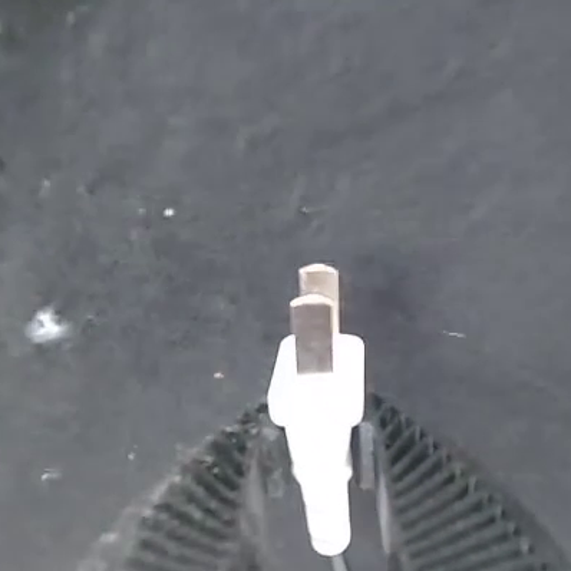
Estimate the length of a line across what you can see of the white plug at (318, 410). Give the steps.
Actual span ≈ 1.6 cm
Edge pixels: (270, 410), (363, 410)
Apparent span = 363 - 270 = 93 px
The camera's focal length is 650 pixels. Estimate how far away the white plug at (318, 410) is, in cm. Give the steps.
Distance from the camera = focal length · actual span / apparent span = 650 · 1.6 / 93 = 11.2 cm
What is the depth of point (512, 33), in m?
0.12
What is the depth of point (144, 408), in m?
0.13
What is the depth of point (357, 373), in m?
0.12
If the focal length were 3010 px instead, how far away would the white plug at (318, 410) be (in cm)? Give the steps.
Distance from the camera = focal length · actual span / apparent span = 3010 · 1.6 / 93 = 51.8 cm
